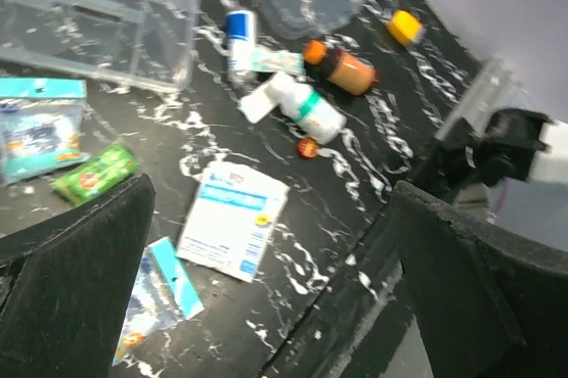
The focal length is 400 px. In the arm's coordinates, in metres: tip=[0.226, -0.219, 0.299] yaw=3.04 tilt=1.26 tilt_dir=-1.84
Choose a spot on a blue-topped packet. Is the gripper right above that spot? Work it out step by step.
Blue-topped packet: pixel (34, 112)
Where the gripper would land: (138, 245)
Error right in the image ≈ -0.109 m
Error up in the image ≈ 0.113 m
Image right, in the arm's axes = (cos(yaw), sin(yaw)) = (cos(3.04), sin(3.04)) = (-0.995, 0.101)
Image up, in the arm's axes = (-sin(yaw), cos(yaw)) = (-0.101, -0.995)
Move = error right * image right + error up * image up = -0.109 * (-0.995, 0.101) + 0.113 * (-0.101, -0.995) = (0.097, -0.123) m
Target = tip + move = (0.226, -0.219) + (0.097, -0.123) = (0.323, -0.342) m
Distance to move = sqrt(0.097^2 + (-0.123)^2) = 0.157 m
Lined up (within 0.02 m)? 0.157 >= 0.02, so no
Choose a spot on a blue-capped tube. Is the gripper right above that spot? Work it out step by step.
Blue-capped tube: pixel (242, 20)
Where the gripper would land: (138, 245)
Error right in the image ≈ 0.083 m
Error up in the image ≈ 0.263 m
Image right, in the arm's axes = (cos(yaw), sin(yaw)) = (cos(3.04), sin(3.04)) = (-0.995, 0.101)
Image up, in the arm's axes = (-sin(yaw), cos(yaw)) = (-0.101, -0.995)
Move = error right * image right + error up * image up = 0.083 * (-0.995, 0.101) + 0.263 * (-0.101, -0.995) = (-0.109, -0.253) m
Target = tip + move = (0.226, -0.219) + (-0.109, -0.253) = (0.117, -0.472) m
Distance to move = sqrt((-0.109)^2 + (-0.253)^2) = 0.275 m
Lined up (within 0.02 m)? 0.275 >= 0.02, so no
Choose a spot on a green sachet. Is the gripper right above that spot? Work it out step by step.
Green sachet: pixel (110, 167)
Where the gripper would land: (138, 245)
Error right in the image ≈ -0.038 m
Error up in the image ≈ 0.067 m
Image right, in the arm's axes = (cos(yaw), sin(yaw)) = (cos(3.04), sin(3.04)) = (-0.995, 0.101)
Image up, in the arm's axes = (-sin(yaw), cos(yaw)) = (-0.101, -0.995)
Move = error right * image right + error up * image up = -0.038 * (-0.995, 0.101) + 0.067 * (-0.101, -0.995) = (0.031, -0.071) m
Target = tip + move = (0.226, -0.219) + (0.031, -0.071) = (0.257, -0.290) m
Distance to move = sqrt(0.031^2 + (-0.071)^2) = 0.077 m
Lined up (within 0.02 m)? 0.077 >= 0.02, so no
